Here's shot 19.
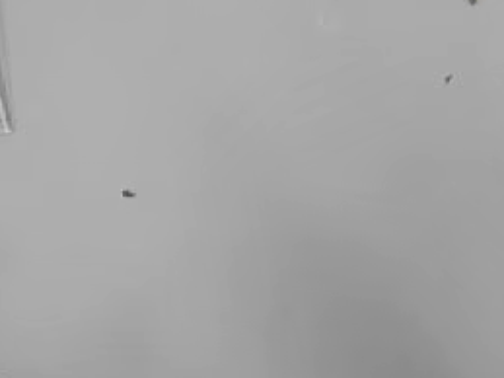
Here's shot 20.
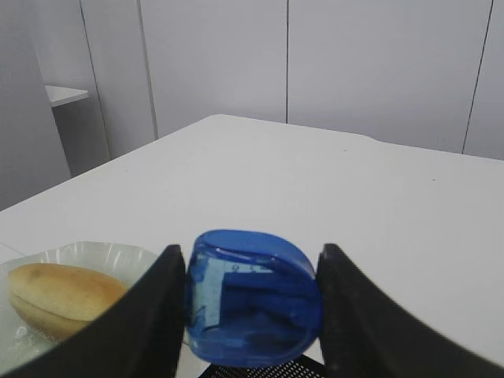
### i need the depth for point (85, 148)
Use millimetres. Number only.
1646

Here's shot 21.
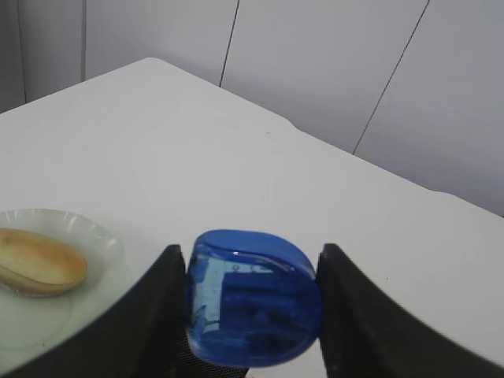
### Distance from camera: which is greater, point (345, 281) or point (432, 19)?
point (432, 19)

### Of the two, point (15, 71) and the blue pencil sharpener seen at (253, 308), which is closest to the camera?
blue pencil sharpener seen at (253, 308)

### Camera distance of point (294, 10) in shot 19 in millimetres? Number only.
346

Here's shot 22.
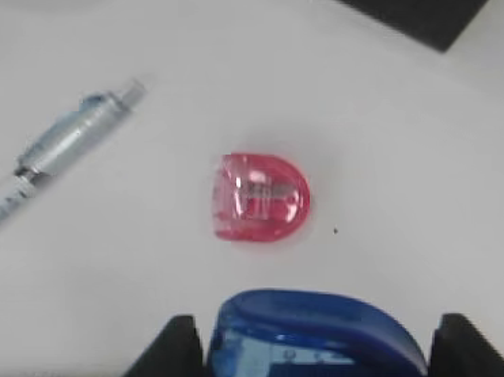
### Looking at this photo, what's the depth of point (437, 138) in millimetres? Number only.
294

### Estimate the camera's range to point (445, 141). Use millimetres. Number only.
294

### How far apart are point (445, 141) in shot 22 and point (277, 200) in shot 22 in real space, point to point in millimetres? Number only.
82

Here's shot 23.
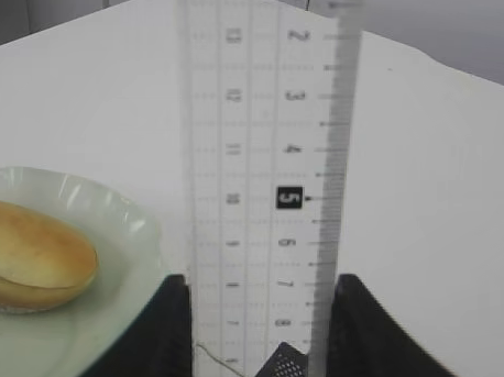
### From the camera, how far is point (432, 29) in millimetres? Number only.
864

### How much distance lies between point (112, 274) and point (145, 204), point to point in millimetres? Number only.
100

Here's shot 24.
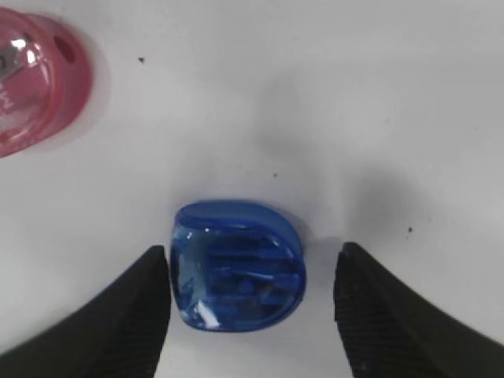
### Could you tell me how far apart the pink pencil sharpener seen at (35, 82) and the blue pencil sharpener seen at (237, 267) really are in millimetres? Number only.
74

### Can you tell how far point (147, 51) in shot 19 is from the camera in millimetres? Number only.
357

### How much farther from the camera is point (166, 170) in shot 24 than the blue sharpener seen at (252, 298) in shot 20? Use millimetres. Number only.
21

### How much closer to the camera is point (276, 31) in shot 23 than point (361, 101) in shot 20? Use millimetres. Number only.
804

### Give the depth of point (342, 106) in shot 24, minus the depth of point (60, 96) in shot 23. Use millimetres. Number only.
-490

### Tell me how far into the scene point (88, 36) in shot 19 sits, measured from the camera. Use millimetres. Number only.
361

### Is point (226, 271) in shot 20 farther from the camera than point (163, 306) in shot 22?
No

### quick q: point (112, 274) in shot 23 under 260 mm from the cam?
No

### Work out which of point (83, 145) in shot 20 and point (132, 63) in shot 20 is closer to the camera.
point (132, 63) in shot 20

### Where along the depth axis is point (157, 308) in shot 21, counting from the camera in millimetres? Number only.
82

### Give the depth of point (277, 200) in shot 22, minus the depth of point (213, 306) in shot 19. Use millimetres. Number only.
-77

